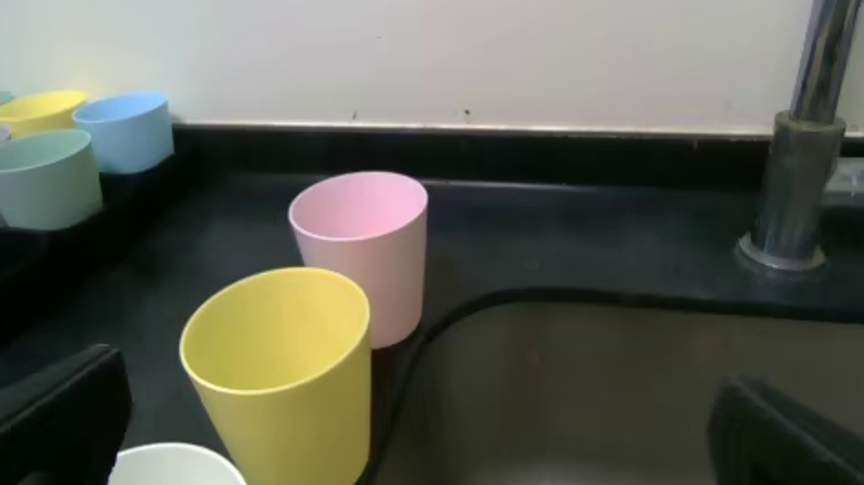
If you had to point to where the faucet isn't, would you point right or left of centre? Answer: Left.
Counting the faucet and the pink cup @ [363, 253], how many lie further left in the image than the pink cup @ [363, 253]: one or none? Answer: None.
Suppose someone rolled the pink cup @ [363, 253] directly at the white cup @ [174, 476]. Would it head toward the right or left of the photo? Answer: Left.
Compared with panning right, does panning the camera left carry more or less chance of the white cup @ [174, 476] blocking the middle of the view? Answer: More.
